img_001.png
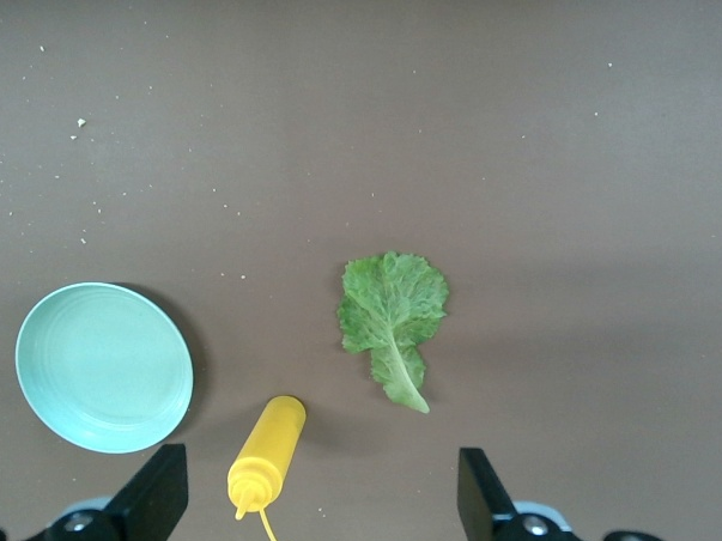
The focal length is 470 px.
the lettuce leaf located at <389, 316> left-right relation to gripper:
right
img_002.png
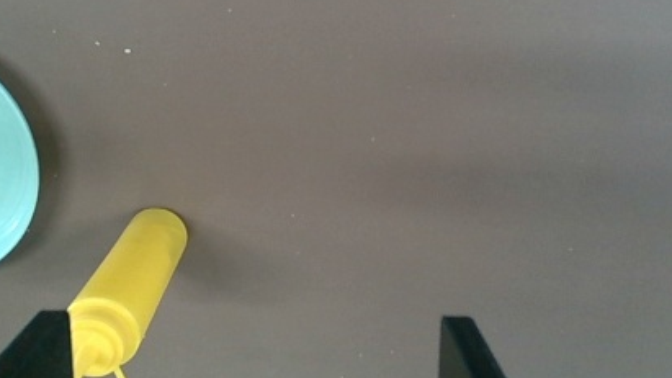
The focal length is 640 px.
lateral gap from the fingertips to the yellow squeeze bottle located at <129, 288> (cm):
9.5 to the left
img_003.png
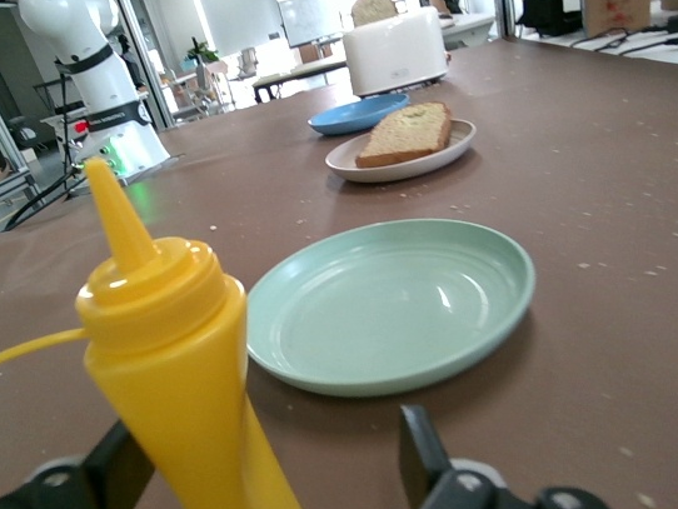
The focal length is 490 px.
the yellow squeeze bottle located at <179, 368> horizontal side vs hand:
left
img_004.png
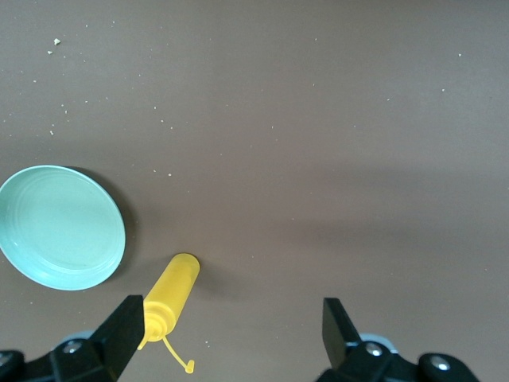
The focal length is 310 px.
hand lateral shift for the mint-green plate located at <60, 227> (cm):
29.1 to the left
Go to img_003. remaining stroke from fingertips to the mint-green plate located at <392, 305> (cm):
17.9
